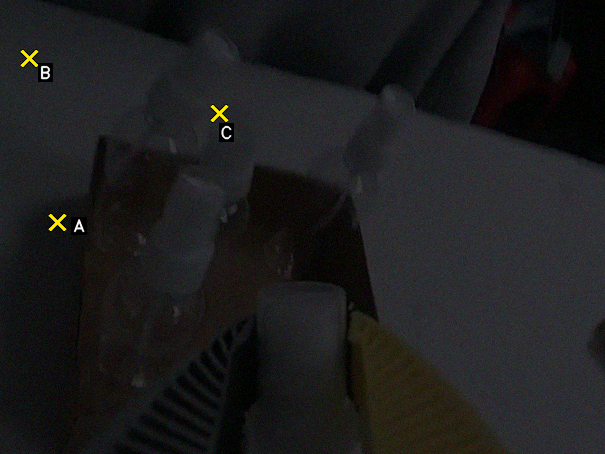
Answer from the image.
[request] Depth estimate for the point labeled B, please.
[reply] approximately 40.7 centimetres
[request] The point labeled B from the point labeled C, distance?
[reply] approximately 13.9 centimetres
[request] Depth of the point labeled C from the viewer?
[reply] approximately 44.2 centimetres
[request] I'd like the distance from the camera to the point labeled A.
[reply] approximately 33.6 centimetres
